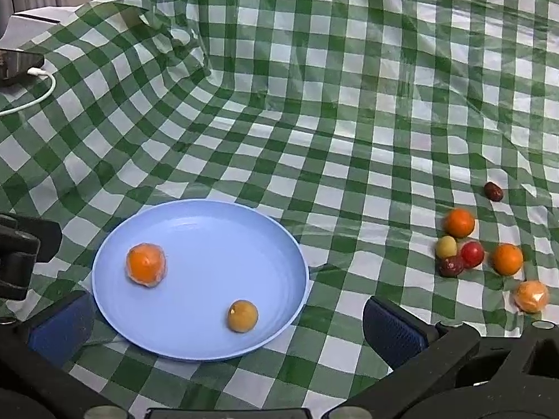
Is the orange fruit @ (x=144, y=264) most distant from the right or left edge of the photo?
right

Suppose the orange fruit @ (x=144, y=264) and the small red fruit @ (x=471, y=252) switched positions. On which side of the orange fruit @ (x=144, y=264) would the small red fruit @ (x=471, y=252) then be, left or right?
left

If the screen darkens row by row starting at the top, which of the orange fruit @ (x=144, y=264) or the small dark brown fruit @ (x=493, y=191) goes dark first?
the small dark brown fruit

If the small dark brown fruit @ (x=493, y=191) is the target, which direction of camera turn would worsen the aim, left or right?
left

